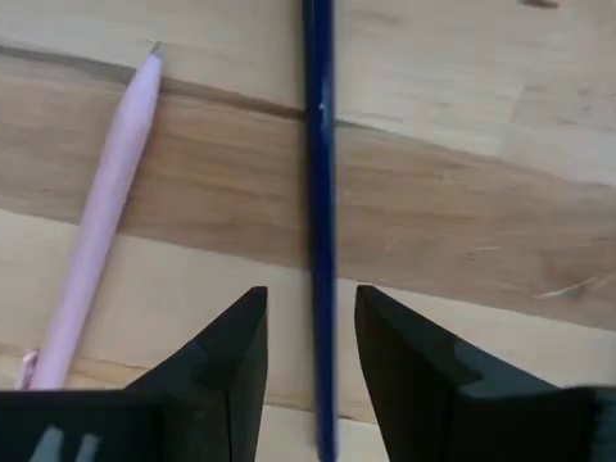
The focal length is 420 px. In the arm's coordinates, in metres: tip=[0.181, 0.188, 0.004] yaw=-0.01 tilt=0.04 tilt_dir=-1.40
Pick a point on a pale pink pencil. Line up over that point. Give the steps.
Pale pink pencil: at (96, 231)
Going straight down, the gripper lands at: (313, 274)
Error right in the image ≈ -0.061 m
Error up in the image ≈ 0.014 m
Image right, in the arm's axes = (cos(yaw), sin(yaw)) = (cos(-0.01), sin(-0.01)) = (1.000, -0.010)
Image up, in the arm's axes = (-sin(yaw), cos(yaw)) = (0.010, 1.000)
Move = error right × image right + error up × image up = -0.061 × (1.000, -0.010) + 0.014 × (0.010, 1.000) = (-0.061, 0.015) m
New position = tip + move = (0.181, 0.188) + (-0.061, 0.015) = (0.120, 0.203) m
Length of the move = √((-0.061)² + 0.015²) = 0.063 m
Lined up to begin with (within 0.02 m)? 0.063 ≥ 0.02, so no
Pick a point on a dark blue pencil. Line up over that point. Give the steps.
Dark blue pencil: at (318, 193)
Going straight down, the gripper lands at: (313, 274)
Error right in the image ≈ 0.001 m
Error up in the image ≈ 0.025 m
Image right, in the arm's axes = (cos(yaw), sin(yaw)) = (cos(-0.01), sin(-0.01)) = (1.000, -0.010)
Image up, in the arm's axes = (-sin(yaw), cos(yaw)) = (0.010, 1.000)
Move = error right × image right + error up × image up = 0.001 × (1.000, -0.010) + 0.025 × (0.010, 1.000) = (0.001, 0.025) m
New position = tip + move = (0.181, 0.188) + (0.001, 0.025) = (0.182, 0.213) m
Length of the move = √(0.001² + 0.025²) = 0.025 m
Lined up to begin with (within 0.02 m)? 0.025 ≥ 0.02, so no
